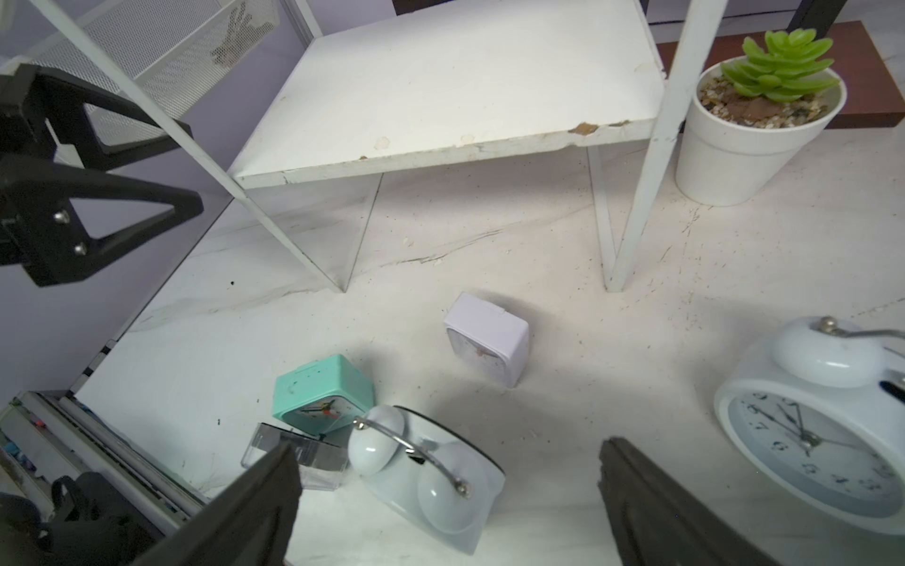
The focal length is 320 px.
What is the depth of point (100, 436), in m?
0.359
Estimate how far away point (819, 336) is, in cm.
15.0
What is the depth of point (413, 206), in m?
0.410
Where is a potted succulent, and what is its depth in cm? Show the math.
Position in the image: (771, 97)
Endpoints: (711, 67), (794, 155)
Apparent size = √((794 − 711)² + (155 − 67)²) = 121 px
True size ≈ 9.5 cm
Distance = focal length × true size ÷ apparent size = 320 × 9.5 ÷ 121 = 25.1 cm
